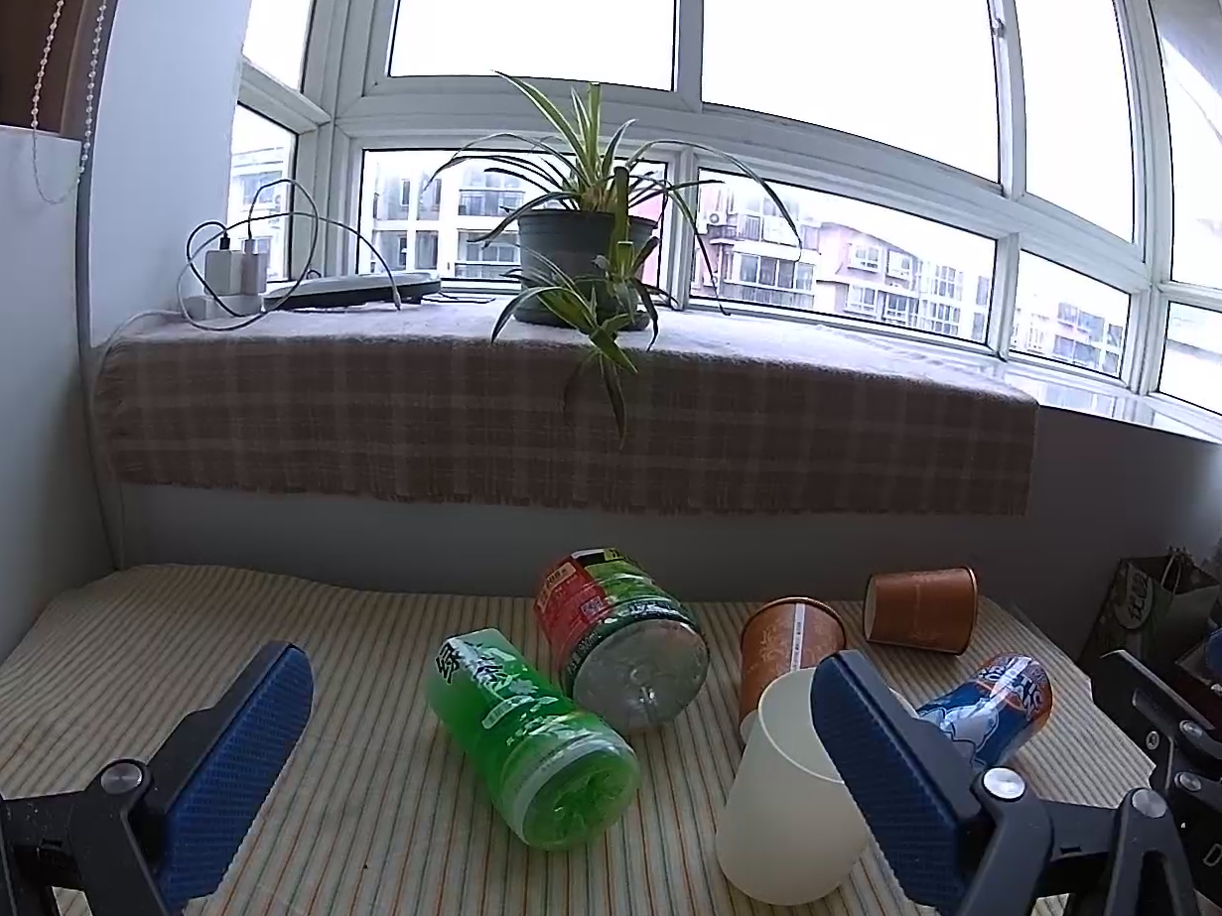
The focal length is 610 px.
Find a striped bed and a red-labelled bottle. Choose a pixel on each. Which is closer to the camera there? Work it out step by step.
Striped bed: pixel (374, 893), depth ≈ 21.4 cm
Red-labelled bottle: pixel (617, 636), depth ≈ 30.4 cm
Compare the depths: 21.4 < 30.4
Answer: striped bed
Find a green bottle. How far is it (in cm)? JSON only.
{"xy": [533, 734], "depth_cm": 24.6}
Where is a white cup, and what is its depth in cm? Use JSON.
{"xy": [782, 803], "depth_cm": 19.7}
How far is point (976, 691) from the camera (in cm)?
26.9
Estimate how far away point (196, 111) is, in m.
0.527
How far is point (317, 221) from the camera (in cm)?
103.4
